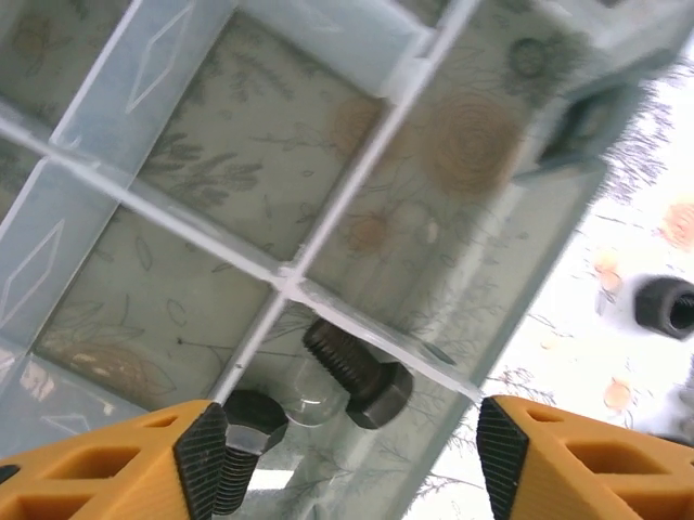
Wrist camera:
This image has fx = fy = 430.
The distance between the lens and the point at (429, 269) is 17 cm.
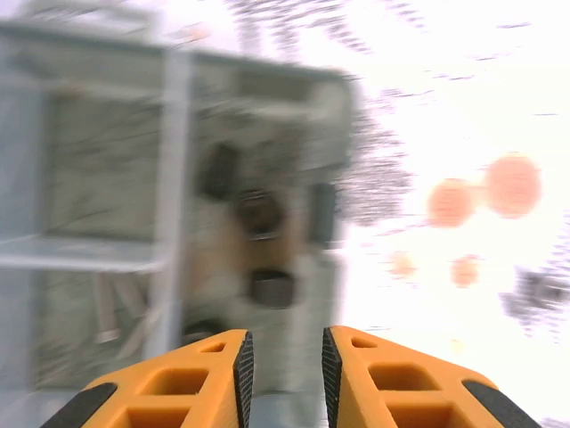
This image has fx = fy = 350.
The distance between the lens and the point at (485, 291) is 20 cm.
